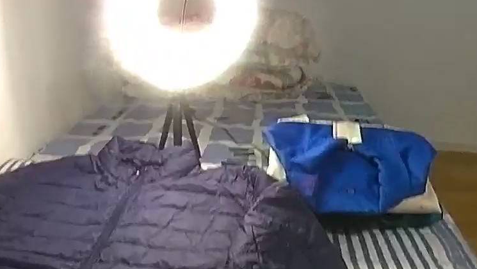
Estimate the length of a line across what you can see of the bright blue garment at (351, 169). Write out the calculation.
Physical span: about 26.1 cm
Opposite edges: (283, 166), (428, 174)
Apparent span = sqrt((428 - 283)^2 + (174 - 166)^2) = 145 px
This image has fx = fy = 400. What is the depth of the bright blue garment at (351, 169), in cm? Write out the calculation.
Depth = focal length * physical span / apparent span = 400 * 26.1 / 145 = 72.0 cm
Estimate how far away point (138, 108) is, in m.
1.239
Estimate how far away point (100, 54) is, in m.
1.300
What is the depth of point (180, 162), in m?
0.794
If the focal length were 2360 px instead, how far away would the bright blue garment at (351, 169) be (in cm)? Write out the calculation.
Depth = focal length * physical span / apparent span = 2360 * 26.1 / 145 = 424.8 cm
